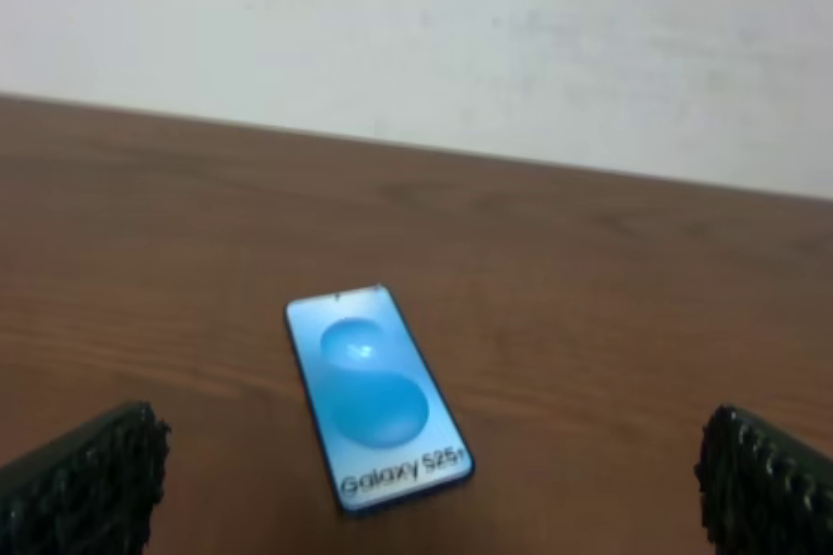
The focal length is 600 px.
1. If the hand keeps moving straight where it points, how far until the fingertips are level with the phone @ (389,436)?
a) 11.0 cm
b) 17.0 cm
b
2. Sideways adjustment for the phone @ (389,436)?
a) 2.5 cm right
b) 2.5 cm left
b
